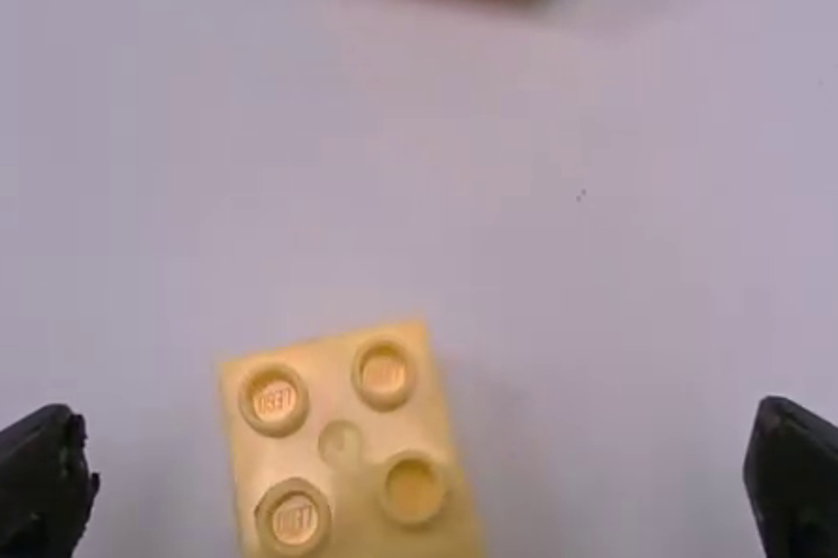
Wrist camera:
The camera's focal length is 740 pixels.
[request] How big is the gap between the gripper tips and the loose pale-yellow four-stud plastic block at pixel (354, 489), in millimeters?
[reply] About 13 mm
